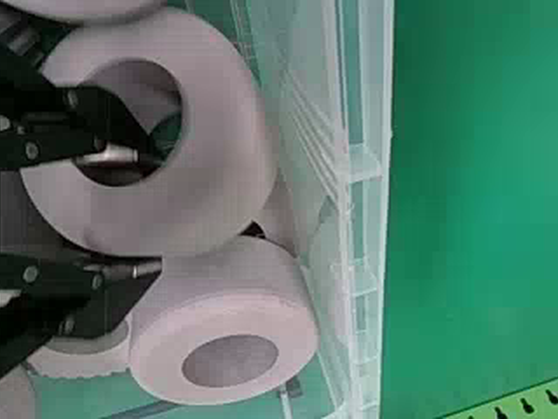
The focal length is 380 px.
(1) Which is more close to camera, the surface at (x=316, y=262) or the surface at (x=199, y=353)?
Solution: surface at (x=316, y=262)
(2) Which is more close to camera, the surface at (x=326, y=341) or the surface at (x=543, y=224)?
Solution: surface at (x=326, y=341)
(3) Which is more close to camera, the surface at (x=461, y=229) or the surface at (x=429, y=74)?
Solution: surface at (x=429, y=74)
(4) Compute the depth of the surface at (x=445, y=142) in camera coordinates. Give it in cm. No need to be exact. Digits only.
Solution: 27
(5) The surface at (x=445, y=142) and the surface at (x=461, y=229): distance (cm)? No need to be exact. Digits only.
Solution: 10
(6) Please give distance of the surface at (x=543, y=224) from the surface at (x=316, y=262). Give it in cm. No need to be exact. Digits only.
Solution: 31
